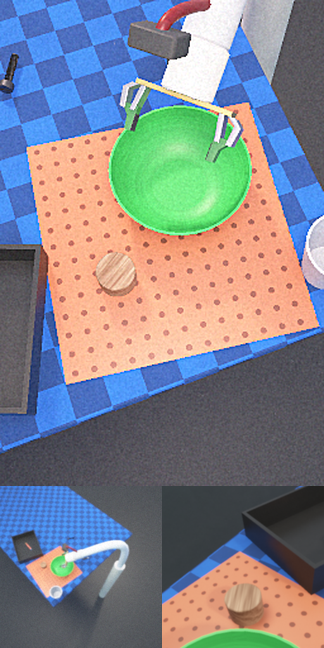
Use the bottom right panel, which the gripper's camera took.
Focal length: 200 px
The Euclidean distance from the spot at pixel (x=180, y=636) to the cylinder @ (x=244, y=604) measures 109 mm.
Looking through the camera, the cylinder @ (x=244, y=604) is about 261 mm away.
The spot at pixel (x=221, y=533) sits 2299 mm from the camera.
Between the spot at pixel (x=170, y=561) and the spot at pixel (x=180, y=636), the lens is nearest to the spot at pixel (x=180, y=636).
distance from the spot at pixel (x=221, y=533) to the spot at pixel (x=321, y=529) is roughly 1944 mm
